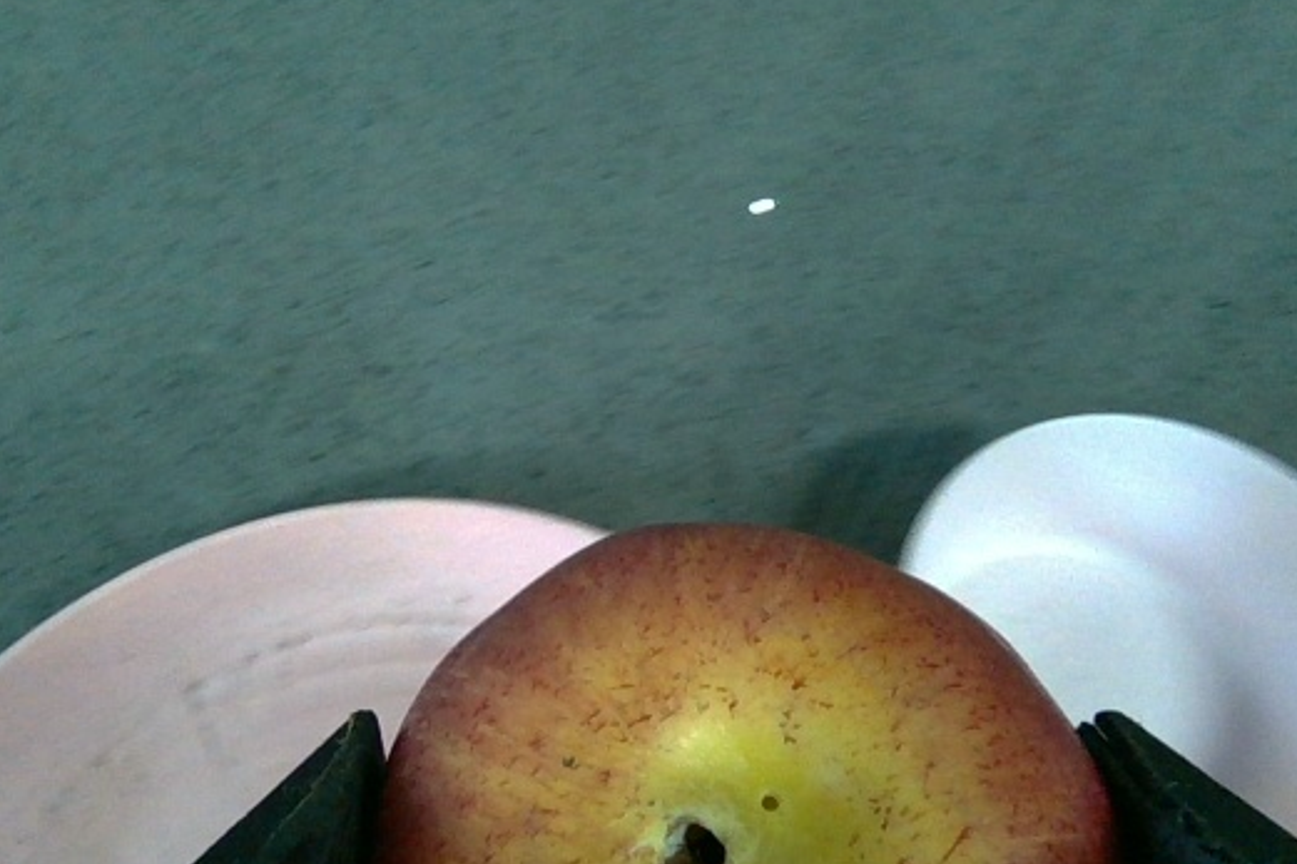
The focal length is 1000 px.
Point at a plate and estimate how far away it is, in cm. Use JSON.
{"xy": [105, 750], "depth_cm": 21.3}
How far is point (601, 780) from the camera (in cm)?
8.2
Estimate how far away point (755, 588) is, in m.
0.090
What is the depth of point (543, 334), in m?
0.283
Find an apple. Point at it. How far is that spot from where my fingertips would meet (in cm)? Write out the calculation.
Where the fingertips would meet: at (720, 752), depth ≈ 10.2 cm
Apple: at (748, 845), depth ≈ 7.9 cm
Forward = object depth − fingertip depth = 7.9 − 10.2 = -2.3 cm
Right of the fingertips ≈ 0.0 cm
Down from the fingertips ≈ 0.3 cm
Distance = √(forward² + right² + down²) = √((-2.3)² + 0.0² + 0.3²) = 2.3 cm
